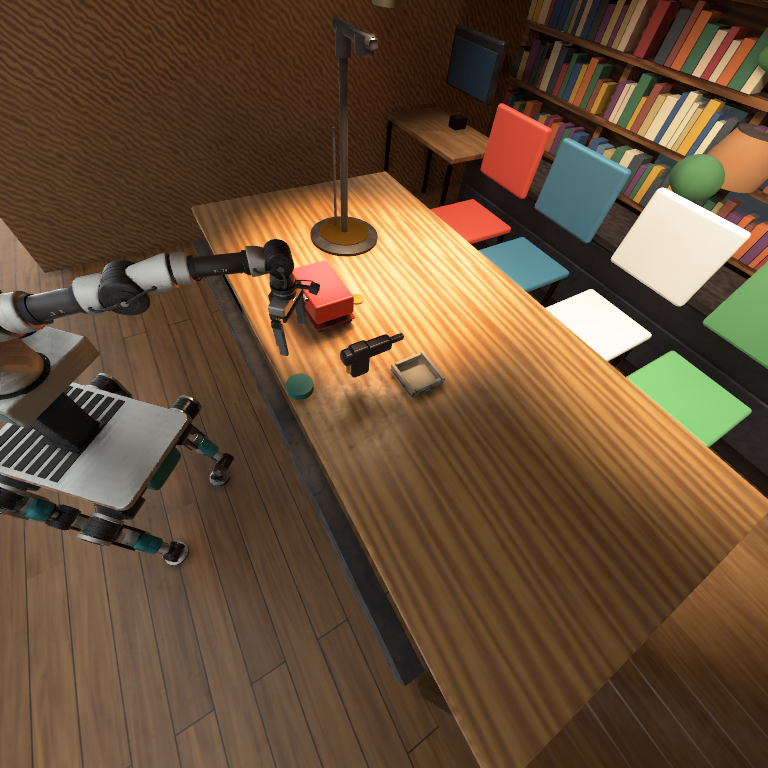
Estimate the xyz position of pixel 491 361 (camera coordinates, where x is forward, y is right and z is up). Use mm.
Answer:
(1500, 448, 94)

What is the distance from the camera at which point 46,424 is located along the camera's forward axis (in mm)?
1048

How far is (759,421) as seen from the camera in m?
1.94

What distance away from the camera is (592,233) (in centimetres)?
214.4

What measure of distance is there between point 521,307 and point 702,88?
201.6 cm

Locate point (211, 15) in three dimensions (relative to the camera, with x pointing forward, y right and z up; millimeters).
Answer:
(2152, -1031, 2202)

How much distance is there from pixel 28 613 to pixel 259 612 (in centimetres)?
92.7

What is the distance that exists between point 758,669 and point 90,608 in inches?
113.25

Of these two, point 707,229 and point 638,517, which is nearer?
point 638,517

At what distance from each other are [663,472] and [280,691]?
164.4 cm

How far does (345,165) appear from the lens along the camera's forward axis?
5.406 feet

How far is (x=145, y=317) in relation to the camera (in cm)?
248.7

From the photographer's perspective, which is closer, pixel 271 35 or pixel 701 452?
pixel 701 452

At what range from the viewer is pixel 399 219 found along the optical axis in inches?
82.67

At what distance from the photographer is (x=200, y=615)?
152.0cm

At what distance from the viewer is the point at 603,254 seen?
2352 mm

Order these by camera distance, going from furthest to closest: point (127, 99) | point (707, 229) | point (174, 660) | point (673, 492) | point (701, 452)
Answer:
point (127, 99), point (707, 229), point (174, 660), point (701, 452), point (673, 492)

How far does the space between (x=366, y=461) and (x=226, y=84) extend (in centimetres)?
276.3

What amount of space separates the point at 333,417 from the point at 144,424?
65.7 centimetres

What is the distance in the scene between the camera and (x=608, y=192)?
1978 millimetres

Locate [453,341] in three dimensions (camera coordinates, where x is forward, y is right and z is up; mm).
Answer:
(1550, 299, 183)

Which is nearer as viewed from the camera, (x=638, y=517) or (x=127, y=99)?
(x=638, y=517)

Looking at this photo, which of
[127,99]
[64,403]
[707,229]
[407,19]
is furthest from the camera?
[407,19]
